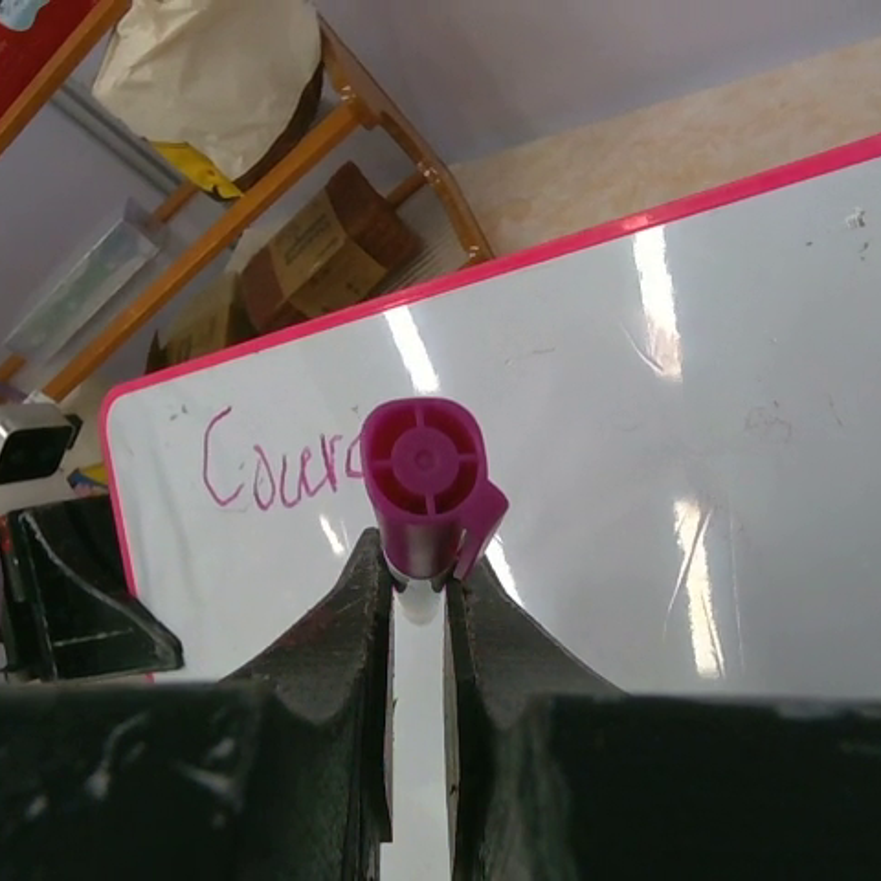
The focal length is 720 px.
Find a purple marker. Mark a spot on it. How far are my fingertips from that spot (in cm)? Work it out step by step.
Where the fingertips would meet: pixel (427, 544), depth ~ 14.9 cm
Purple marker: pixel (439, 509), depth ~ 7.2 cm
Forward = object depth - fingertip depth = 7.2 - 14.9 = -7.7 cm
Right of the fingertips ~ 0.3 cm
Down from the fingertips ~ -1.4 cm
Straight-line distance = sqrt(forward**2 + right**2 + down**2) = sqrt((-7.7)**2 + 0.3**2 + (-1.4)**2) = 7.8 cm
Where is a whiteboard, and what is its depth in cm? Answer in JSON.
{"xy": [753, 408], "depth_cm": 20.6}
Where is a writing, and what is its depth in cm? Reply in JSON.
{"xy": [285, 478], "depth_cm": 31.7}
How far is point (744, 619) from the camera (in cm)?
21.2
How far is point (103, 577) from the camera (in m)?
0.397
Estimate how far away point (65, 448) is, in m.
0.428
